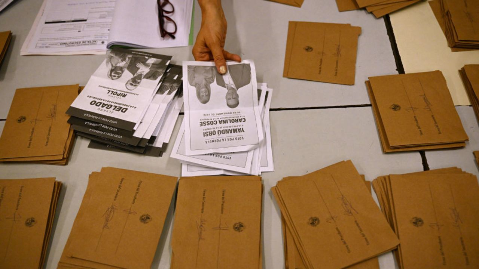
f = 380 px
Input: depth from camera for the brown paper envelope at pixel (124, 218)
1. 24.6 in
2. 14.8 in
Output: 1
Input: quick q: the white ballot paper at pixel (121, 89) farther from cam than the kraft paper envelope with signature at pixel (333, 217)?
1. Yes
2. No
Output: 1
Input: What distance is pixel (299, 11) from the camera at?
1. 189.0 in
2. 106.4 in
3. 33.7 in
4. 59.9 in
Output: 3
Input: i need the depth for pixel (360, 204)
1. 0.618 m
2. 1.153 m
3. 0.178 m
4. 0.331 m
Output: 1
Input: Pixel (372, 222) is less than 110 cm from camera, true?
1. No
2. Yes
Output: 2
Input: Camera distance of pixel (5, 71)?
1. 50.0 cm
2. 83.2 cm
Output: 2
